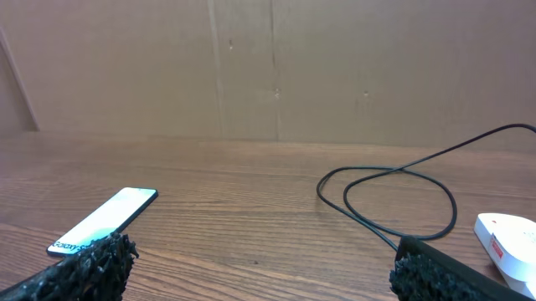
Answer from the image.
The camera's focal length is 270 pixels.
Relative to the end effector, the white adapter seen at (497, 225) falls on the right.
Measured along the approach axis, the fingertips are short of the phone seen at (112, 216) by 26.3 centimeters.
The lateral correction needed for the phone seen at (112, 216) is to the left.
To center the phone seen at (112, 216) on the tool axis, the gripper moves 23.9 centimeters left and 19.8 centimeters down.
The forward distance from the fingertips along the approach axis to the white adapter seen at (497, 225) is 17.9 centimeters.
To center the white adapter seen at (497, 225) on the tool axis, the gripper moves 26.9 centimeters right and 13.9 centimeters down.
